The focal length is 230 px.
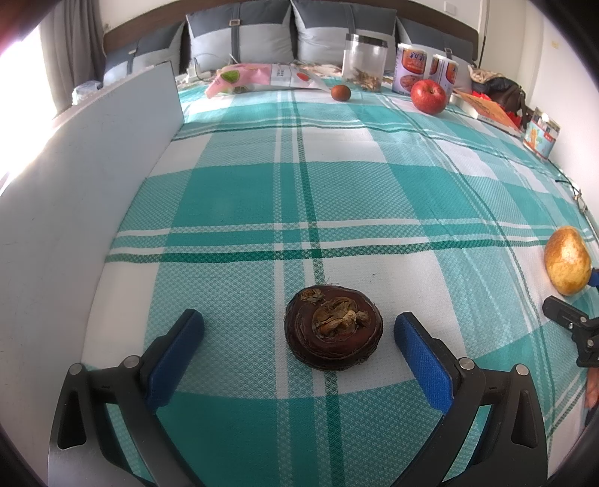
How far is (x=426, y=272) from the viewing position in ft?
0.41

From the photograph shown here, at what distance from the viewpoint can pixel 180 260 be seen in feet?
0.43

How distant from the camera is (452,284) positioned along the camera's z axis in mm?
119

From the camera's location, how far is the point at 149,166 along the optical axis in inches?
7.48

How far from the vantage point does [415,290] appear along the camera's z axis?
0.12 meters

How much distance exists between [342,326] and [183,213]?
13.3cm

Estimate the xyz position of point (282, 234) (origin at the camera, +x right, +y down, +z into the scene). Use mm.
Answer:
(-9, -8, 142)

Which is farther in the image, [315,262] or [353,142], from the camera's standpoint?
[353,142]

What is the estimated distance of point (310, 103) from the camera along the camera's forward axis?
11.38 inches

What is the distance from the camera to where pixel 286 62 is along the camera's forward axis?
0.88m

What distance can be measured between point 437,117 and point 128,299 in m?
0.48

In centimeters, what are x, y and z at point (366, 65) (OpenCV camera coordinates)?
(13.4, -35.1, 32.7)

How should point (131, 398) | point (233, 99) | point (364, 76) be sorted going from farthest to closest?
point (364, 76) > point (233, 99) > point (131, 398)

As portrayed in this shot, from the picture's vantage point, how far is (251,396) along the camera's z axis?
87 millimetres

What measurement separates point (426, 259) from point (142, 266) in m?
0.18

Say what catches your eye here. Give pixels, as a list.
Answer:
- water chestnut [334,328]

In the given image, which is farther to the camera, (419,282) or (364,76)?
(364,76)

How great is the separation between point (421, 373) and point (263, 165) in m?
0.18
